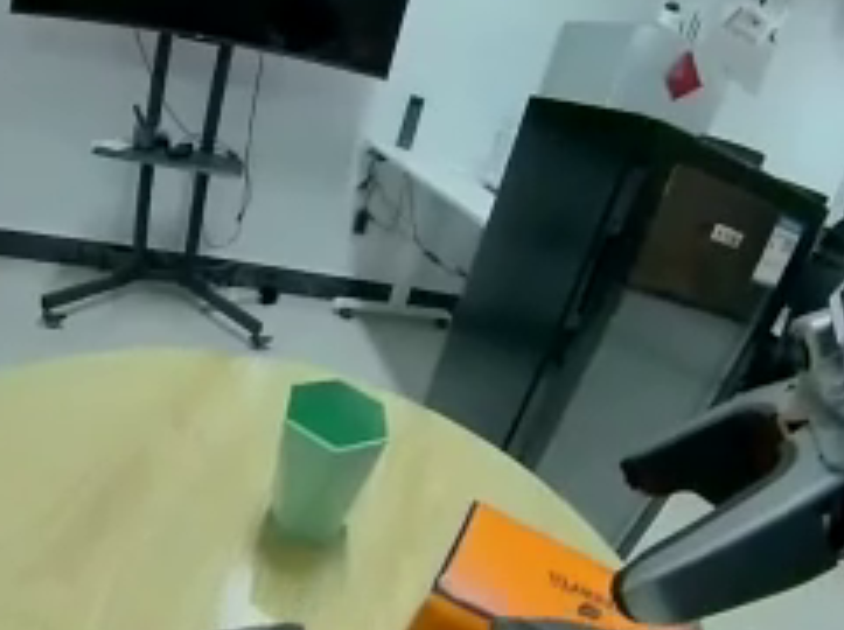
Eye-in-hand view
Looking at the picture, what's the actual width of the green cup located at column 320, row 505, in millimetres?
61
